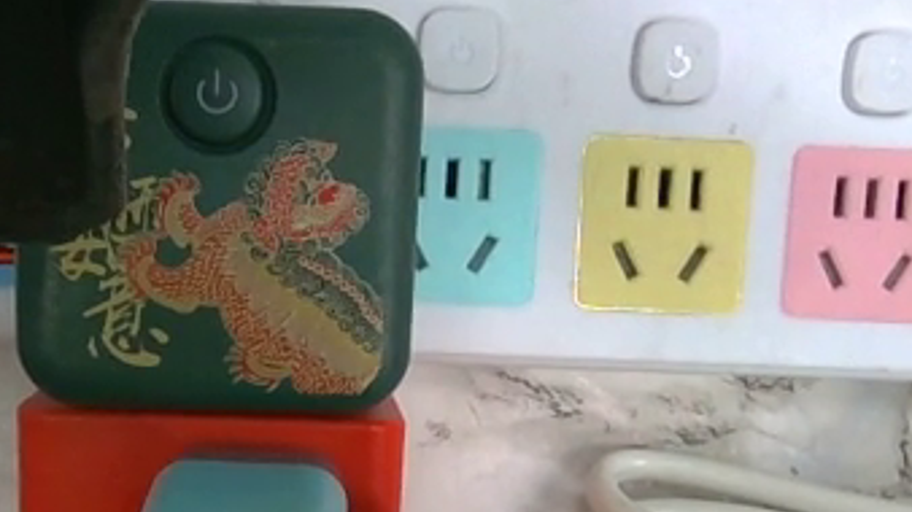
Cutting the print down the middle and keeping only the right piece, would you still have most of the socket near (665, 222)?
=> Yes
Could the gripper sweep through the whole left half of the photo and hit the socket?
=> No
